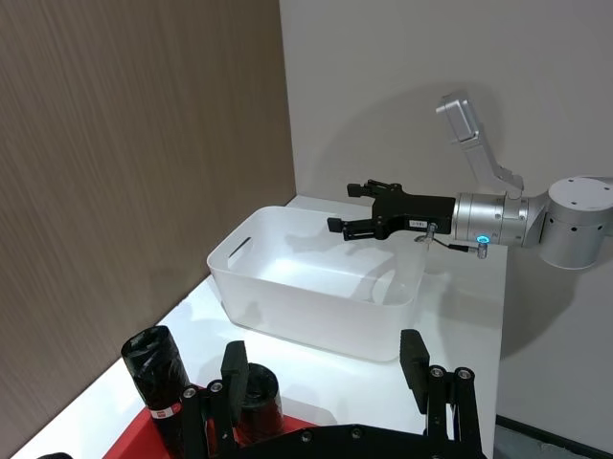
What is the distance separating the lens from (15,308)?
414 mm

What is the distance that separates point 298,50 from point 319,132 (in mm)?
175

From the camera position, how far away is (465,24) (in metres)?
0.628

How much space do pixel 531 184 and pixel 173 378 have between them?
68.4 cm

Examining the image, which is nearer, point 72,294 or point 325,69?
point 72,294

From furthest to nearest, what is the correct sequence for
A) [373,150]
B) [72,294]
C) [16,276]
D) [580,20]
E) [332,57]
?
[373,150] > [332,57] > [580,20] > [72,294] > [16,276]

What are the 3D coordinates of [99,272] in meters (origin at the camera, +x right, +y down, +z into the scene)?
(-0.279, 0.064, 0.500)

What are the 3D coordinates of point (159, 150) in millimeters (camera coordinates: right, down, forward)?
(-218, -109, 552)

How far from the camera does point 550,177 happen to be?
0.685 meters

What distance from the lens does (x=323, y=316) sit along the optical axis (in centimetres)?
49.1

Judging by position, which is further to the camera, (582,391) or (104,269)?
(582,391)

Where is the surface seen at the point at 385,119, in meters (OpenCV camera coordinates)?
(0.157, -0.215, 0.766)

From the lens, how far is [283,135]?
852mm

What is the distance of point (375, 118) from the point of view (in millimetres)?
773

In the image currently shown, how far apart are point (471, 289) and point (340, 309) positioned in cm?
27.9

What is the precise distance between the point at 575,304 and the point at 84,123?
935 millimetres

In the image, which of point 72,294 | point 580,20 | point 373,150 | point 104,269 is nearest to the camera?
point 72,294

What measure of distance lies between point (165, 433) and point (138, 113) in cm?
39.6

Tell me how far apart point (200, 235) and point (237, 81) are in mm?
284

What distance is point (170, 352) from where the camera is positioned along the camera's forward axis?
1.182 ft

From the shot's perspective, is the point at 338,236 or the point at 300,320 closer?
the point at 300,320

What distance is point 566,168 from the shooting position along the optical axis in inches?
26.24

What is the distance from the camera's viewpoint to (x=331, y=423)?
44.4cm
